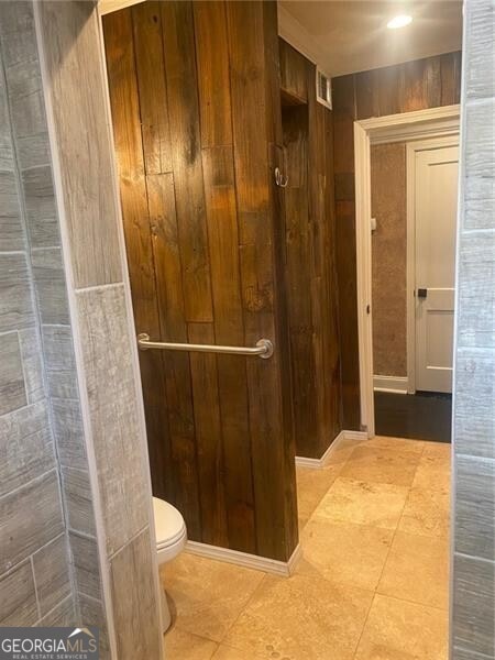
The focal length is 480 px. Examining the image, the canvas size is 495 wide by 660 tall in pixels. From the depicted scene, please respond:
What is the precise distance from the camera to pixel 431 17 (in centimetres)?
229

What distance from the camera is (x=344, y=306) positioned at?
3.21 meters

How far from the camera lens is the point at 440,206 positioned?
12.6 ft

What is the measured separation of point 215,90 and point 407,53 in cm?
155

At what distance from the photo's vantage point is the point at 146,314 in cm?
211

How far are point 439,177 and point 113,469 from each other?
3609 mm

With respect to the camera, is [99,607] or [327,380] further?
[327,380]

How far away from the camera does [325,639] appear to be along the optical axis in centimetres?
169

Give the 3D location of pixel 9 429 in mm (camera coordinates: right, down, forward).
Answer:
(-471, 197, 943)

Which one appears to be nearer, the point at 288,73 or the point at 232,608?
the point at 232,608

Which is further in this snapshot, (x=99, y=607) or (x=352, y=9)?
(x=352, y=9)

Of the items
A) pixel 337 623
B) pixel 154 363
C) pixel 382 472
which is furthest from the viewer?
pixel 382 472

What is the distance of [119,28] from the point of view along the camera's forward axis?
1916mm

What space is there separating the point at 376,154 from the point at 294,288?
189cm

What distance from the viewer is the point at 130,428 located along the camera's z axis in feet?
3.55

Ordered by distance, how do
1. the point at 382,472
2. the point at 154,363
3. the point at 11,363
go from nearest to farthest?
the point at 11,363 < the point at 154,363 < the point at 382,472

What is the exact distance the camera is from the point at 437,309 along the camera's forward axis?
3980 millimetres

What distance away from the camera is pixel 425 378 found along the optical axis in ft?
13.6

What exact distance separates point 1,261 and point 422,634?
1.81 meters

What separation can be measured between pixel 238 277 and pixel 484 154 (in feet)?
4.10

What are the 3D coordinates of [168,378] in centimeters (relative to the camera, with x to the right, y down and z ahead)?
(-35, 22, 211)

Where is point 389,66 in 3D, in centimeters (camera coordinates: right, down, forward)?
(86, -158, 286)

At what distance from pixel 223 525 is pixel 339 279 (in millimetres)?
1754
